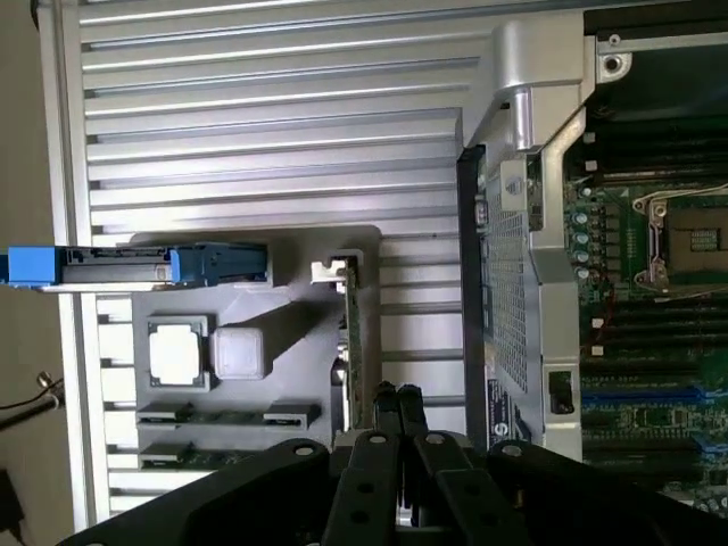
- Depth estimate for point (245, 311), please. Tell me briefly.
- It's roughly 37.4 cm from the lens.
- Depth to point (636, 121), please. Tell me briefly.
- Its depth is about 33.3 cm.
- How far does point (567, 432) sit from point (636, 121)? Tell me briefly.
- Approximately 25.6 cm.
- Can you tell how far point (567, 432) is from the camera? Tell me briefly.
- Close to 20.1 cm.
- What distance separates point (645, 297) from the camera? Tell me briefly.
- It's roughly 33.8 cm from the lens.
